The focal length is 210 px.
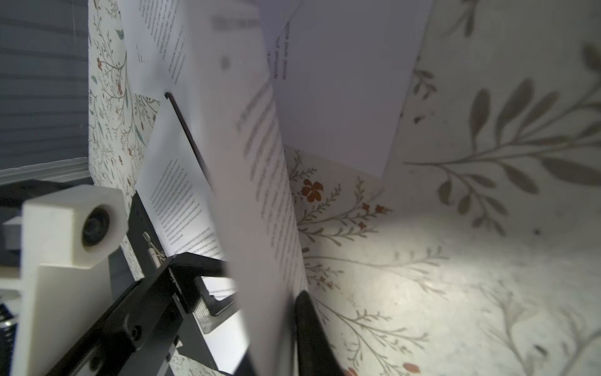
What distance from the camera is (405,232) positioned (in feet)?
0.314

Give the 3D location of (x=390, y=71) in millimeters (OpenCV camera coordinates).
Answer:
(40, -41, 83)

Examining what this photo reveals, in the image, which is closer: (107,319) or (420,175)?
(420,175)

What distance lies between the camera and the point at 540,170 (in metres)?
0.065

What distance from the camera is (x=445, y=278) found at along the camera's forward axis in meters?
0.090

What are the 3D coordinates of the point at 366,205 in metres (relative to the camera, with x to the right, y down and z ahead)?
(0.038, 0.010, 0.104)

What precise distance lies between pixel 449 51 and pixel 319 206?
8.4 centimetres

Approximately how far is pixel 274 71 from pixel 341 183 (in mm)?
69

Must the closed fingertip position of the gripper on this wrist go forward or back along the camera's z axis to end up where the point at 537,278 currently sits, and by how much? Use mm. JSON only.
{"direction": "back", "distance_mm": 23}

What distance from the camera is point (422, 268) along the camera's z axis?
95 mm

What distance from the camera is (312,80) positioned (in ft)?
0.345

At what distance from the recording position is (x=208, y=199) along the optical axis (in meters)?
0.207

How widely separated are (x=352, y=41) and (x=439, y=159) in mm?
57

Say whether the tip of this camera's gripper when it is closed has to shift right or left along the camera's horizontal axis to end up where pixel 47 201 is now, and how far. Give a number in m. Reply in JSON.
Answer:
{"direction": "left", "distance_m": 0.101}

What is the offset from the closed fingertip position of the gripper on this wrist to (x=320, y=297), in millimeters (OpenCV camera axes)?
(22, 21, 48)

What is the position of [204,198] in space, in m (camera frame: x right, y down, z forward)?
(-0.086, 0.014, 0.212)

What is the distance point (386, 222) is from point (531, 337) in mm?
60

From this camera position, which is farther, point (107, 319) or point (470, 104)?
point (107, 319)

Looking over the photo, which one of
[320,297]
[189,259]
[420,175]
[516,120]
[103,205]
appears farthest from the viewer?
[189,259]

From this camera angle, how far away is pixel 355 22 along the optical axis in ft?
0.284

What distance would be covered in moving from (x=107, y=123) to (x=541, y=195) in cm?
52.1

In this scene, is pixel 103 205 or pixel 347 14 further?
pixel 103 205

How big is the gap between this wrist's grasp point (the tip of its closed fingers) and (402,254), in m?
0.057

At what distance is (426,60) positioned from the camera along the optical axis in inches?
2.96

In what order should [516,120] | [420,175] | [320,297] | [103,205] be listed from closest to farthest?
1. [516,120]
2. [420,175]
3. [103,205]
4. [320,297]

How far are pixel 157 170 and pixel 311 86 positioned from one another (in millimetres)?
249

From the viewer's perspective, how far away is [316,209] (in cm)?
12.5
